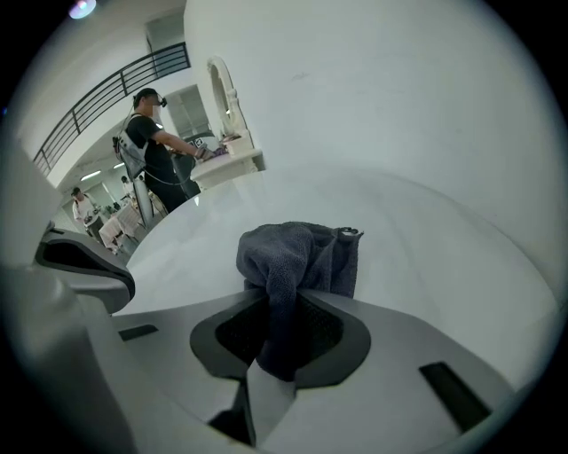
the spot at pixel column 330, row 310 depth estimate: 7 cm.
larger camera distance the spot at pixel column 219, row 176 or the spot at pixel column 271, row 137: The spot at pixel column 219, row 176.
closer: the spot at pixel column 253, row 270 or the spot at pixel column 348, row 335: The spot at pixel column 348, row 335.
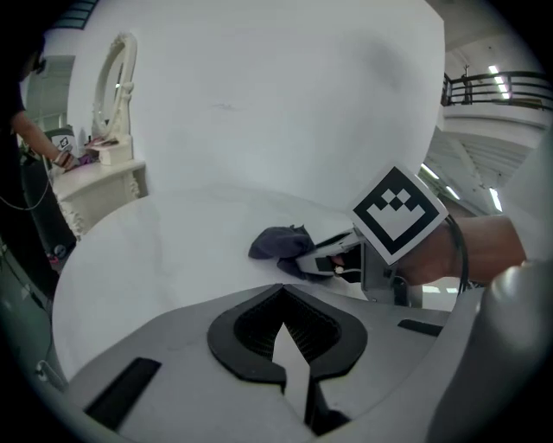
the spot at pixel column 294, row 328 depth estimate: 9 cm.
larger camera distance the spot at pixel column 355, row 304 or the spot at pixel column 374, row 135: The spot at pixel column 374, row 135.
closer: the spot at pixel column 166, row 215 or the spot at pixel column 252, row 142: The spot at pixel column 166, row 215.
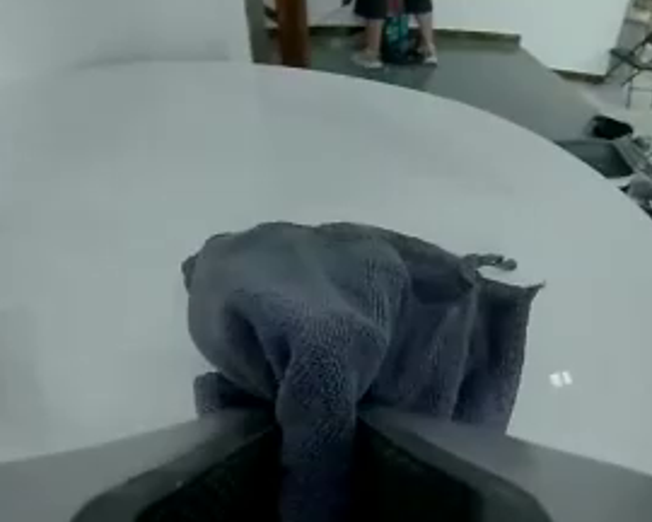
the spot at pixel column 641, row 187 depth estimate: 120 cm.
larger camera distance the spot at pixel column 278, row 146 or the spot at pixel column 332, row 291: The spot at pixel column 278, row 146.
closer: the spot at pixel column 551, row 39 or the spot at pixel column 493, row 329: The spot at pixel column 493, row 329.
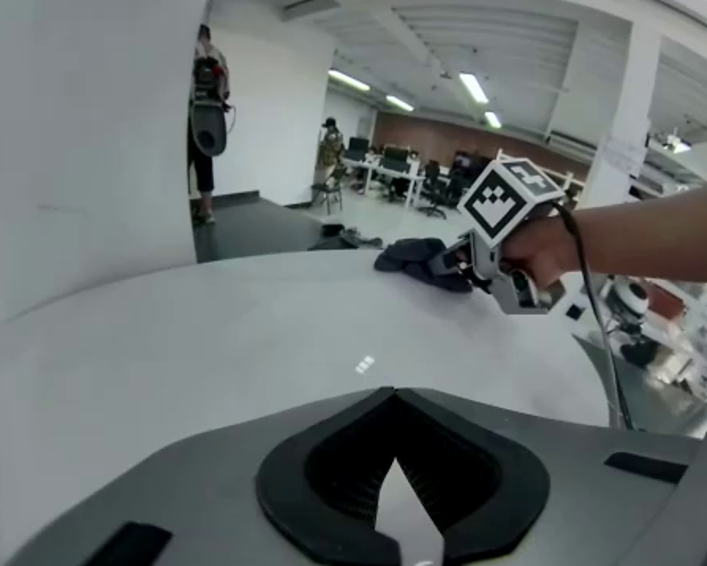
the spot at pixel column 336, row 165 depth estimate: 410 cm.
larger camera distance the spot at pixel column 266, row 329 or the spot at pixel column 397, row 182: The spot at pixel column 397, row 182.
closer: the spot at pixel column 312, row 329 or the spot at pixel column 238, row 100: The spot at pixel column 312, row 329.
